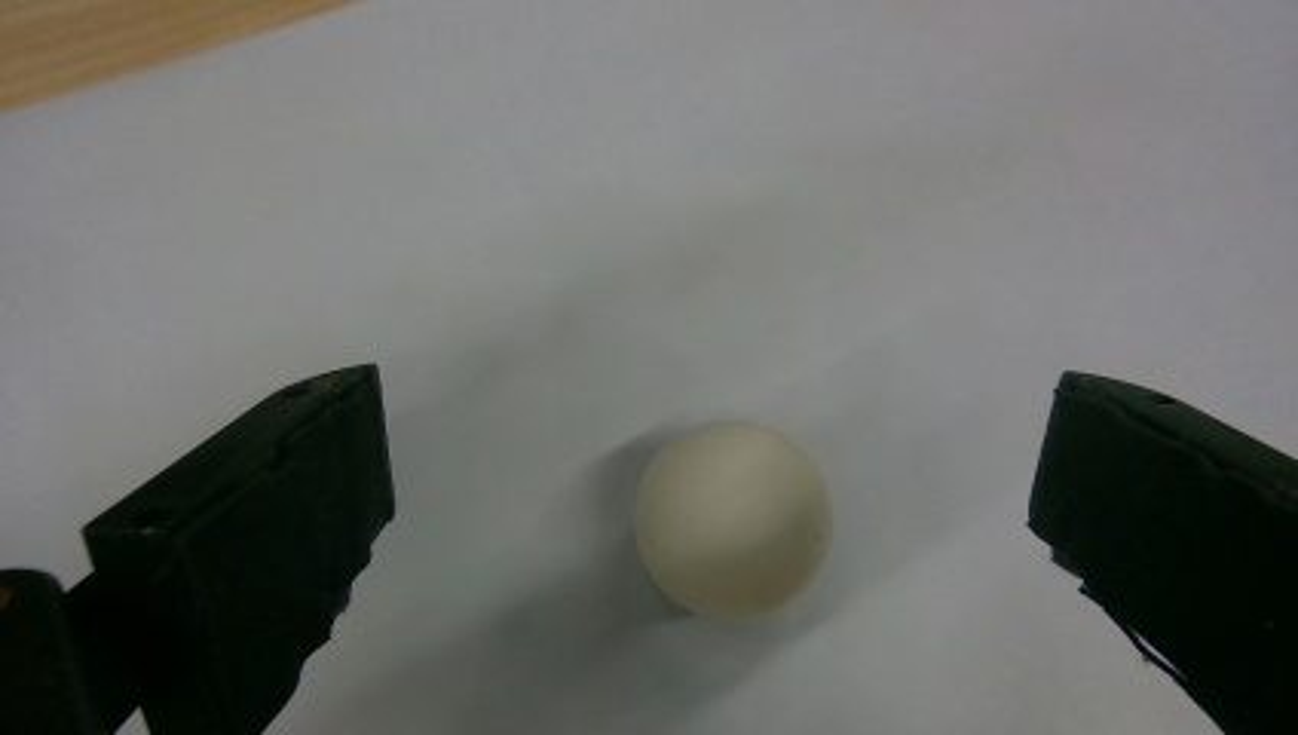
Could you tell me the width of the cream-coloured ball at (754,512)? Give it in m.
0.038
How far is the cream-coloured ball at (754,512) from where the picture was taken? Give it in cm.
12.1
